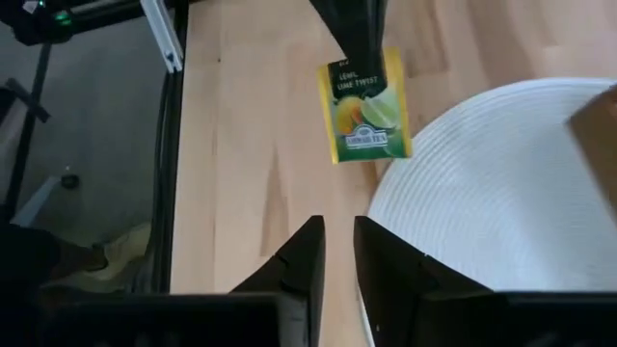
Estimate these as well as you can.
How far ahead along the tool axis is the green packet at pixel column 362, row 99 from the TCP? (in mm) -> About 125 mm.
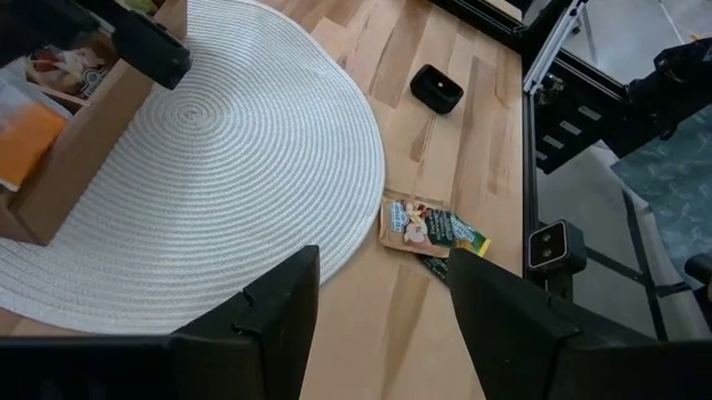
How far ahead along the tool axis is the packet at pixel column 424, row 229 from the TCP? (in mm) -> About 210 mm.
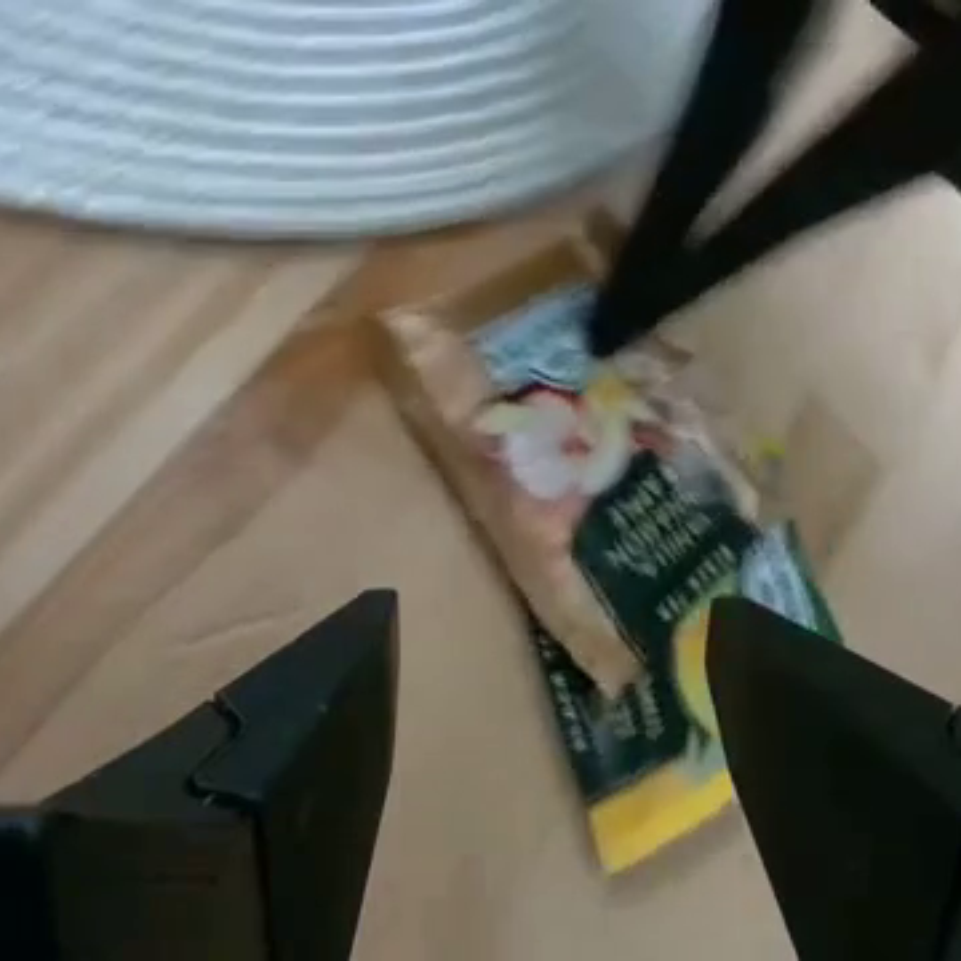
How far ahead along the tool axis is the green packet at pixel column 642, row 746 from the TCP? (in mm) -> About 34 mm.
